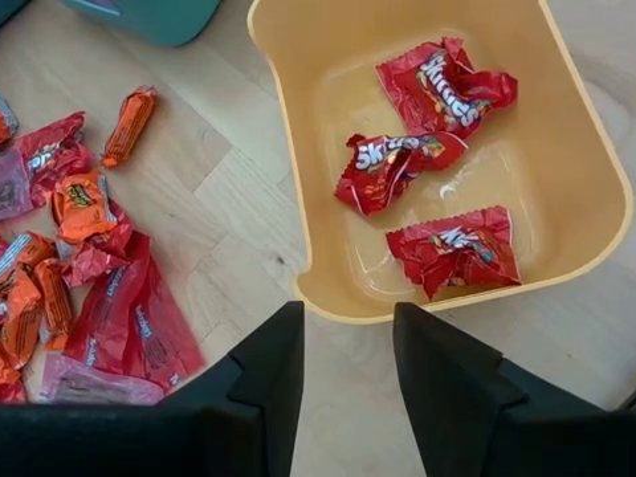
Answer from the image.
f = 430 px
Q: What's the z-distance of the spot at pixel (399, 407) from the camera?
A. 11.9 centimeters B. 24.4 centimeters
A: B.
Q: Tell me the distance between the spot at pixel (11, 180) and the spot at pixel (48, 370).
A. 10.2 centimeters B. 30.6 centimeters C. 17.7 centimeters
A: C.
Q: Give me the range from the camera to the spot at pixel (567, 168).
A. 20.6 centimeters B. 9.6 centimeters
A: A.
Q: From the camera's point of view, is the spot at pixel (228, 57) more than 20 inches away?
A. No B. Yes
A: A.
